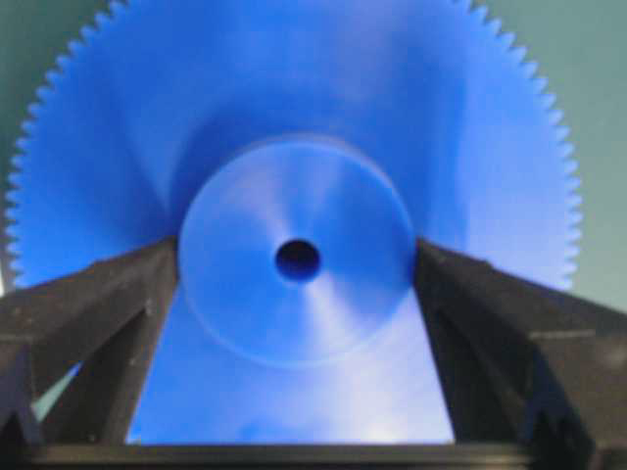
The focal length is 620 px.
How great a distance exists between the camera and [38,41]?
15.5cm

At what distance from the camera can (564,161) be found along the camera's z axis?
155 mm

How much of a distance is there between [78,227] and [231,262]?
1.69 inches

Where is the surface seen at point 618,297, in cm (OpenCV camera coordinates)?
(9.0, 1.9, 17.7)

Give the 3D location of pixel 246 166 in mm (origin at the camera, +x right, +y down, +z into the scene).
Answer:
(-13, -15, 141)

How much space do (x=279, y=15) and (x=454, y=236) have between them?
68 mm

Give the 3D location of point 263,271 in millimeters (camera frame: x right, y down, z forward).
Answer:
(-9, 10, 148)

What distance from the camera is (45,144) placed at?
145mm

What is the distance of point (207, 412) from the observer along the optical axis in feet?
0.547

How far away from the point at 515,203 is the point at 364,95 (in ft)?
0.154

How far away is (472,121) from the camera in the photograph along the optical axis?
0.150 m

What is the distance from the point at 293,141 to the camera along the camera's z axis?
0.141m

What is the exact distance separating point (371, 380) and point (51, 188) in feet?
0.311

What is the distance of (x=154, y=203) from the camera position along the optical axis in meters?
0.155

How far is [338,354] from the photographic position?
15.5 cm

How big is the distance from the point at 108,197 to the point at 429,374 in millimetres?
95

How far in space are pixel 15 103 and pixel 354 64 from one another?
0.087m

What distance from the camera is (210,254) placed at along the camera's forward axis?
0.485ft
